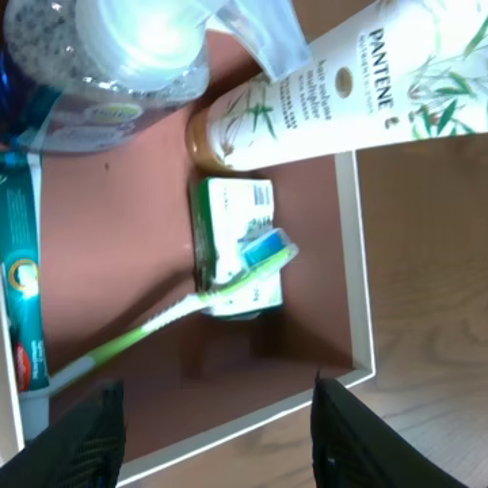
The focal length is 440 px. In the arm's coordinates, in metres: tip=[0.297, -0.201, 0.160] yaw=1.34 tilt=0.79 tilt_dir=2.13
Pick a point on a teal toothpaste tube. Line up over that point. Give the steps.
Teal toothpaste tube: pixel (18, 271)
Spot straight below the gripper: (37, 332)
Offset right in the image ≈ -0.009 m
Offset up in the image ≈ 0.029 m
Image right, in the arm's axes = (cos(yaw), sin(yaw)) = (cos(1.34), sin(1.34)) = (0.229, 0.973)
Image up, in the arm's axes = (-sin(yaw), cos(yaw)) = (-0.973, 0.229)
Move = offset right × image right + offset up × image up = -0.009 × (0.229, 0.973) + 0.029 × (-0.973, 0.229) = (-0.030, -0.002) m
Goal = tip + move = (0.297, -0.201) + (-0.030, -0.002) = (0.267, -0.203) m
Distance to move = √((-0.030)² + (-0.002)²) = 0.030 m
Lined up already (within 0.02 m)? 0.030 ≥ 0.02, so no
